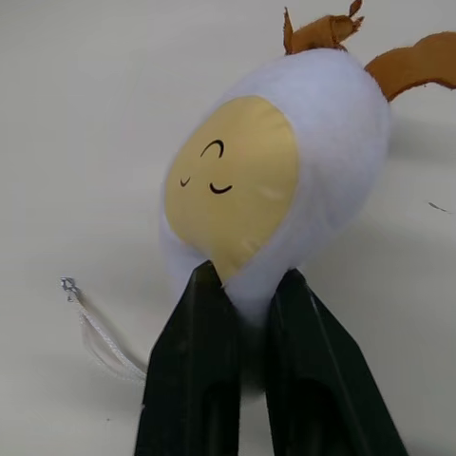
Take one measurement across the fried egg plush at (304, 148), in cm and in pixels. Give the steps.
Physical span: about 4.1 cm
Edges: (235, 86), (364, 203)
Apparent span = sqrt((364 - 235)^2 + (203 - 86)^2) = 174 px
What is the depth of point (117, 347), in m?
0.122
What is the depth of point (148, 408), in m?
0.058
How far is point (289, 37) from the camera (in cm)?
10.0
